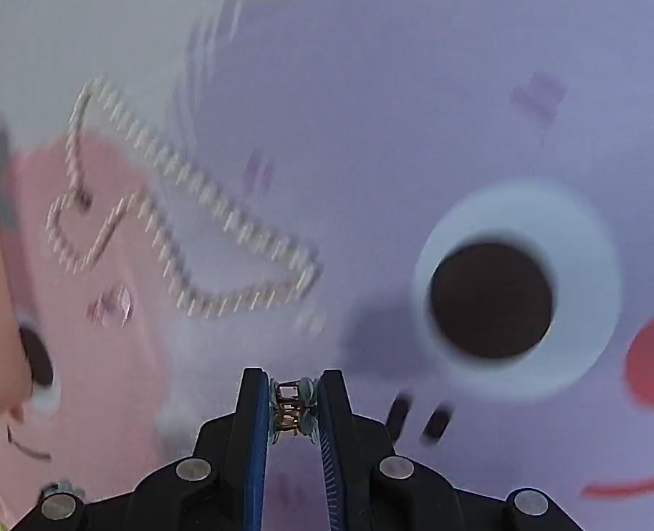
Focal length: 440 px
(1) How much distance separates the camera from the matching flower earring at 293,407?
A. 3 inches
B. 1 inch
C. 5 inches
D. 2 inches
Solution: C.
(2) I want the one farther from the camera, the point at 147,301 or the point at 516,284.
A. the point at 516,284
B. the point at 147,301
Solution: B.
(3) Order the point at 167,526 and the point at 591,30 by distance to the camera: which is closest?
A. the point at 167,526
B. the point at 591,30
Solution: A.
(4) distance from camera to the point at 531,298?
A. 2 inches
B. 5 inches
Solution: B.
